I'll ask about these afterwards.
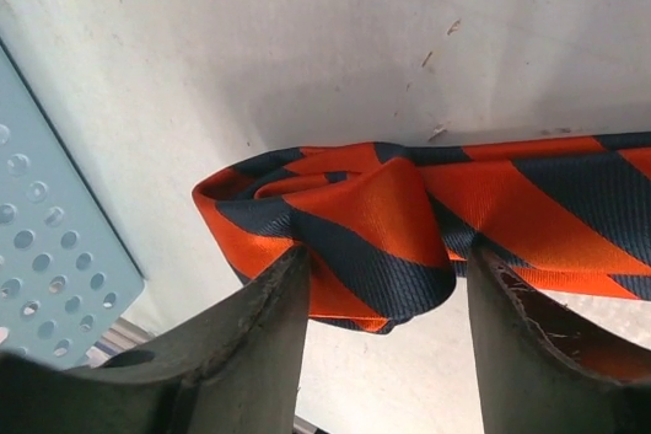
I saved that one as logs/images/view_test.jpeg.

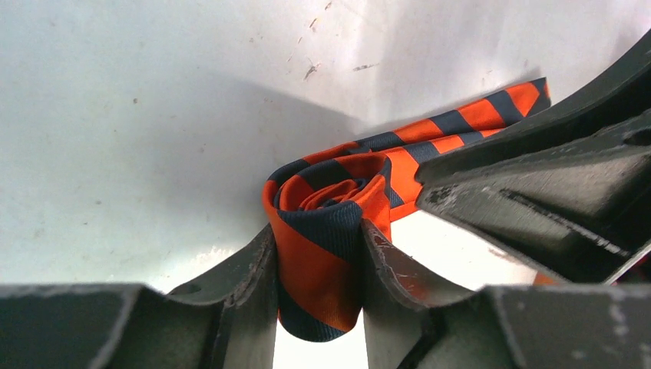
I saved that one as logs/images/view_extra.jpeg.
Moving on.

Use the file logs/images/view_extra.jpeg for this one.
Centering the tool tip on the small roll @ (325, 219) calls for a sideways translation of 0.2 centimetres right.
